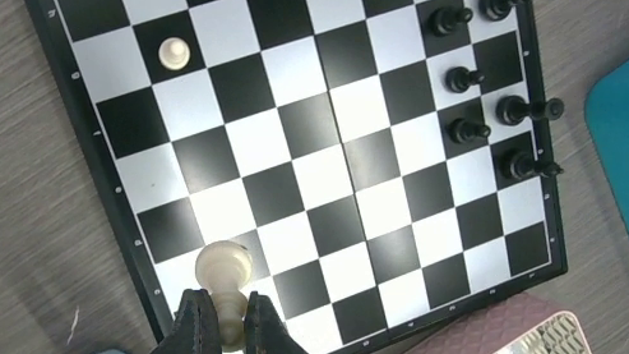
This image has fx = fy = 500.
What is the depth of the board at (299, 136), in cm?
30.4
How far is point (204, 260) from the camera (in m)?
0.17
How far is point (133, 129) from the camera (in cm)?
27.2
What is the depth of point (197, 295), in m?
0.13
